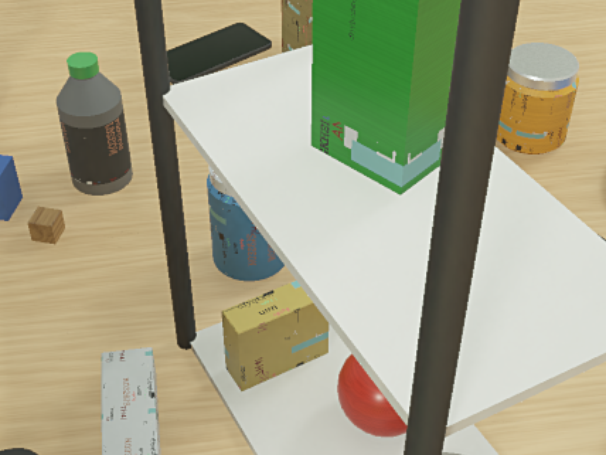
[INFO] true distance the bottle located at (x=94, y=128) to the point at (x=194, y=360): 26.7 cm
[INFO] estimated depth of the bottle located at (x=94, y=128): 93.8 cm
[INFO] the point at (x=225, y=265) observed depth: 88.9 cm
